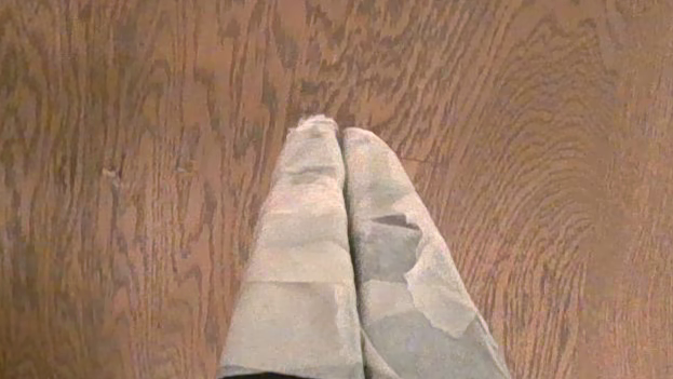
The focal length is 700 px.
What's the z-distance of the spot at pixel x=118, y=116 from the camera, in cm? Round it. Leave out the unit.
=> 54
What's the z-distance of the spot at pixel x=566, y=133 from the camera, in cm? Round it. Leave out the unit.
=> 59
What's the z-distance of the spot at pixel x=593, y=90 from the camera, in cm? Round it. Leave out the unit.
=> 59
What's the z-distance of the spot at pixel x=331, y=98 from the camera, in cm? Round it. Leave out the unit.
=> 56
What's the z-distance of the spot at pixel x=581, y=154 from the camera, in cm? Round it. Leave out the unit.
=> 59
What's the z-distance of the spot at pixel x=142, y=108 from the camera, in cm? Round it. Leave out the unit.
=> 54
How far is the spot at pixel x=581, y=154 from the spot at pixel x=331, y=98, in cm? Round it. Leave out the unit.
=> 21
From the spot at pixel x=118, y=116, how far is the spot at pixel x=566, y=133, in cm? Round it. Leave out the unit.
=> 36
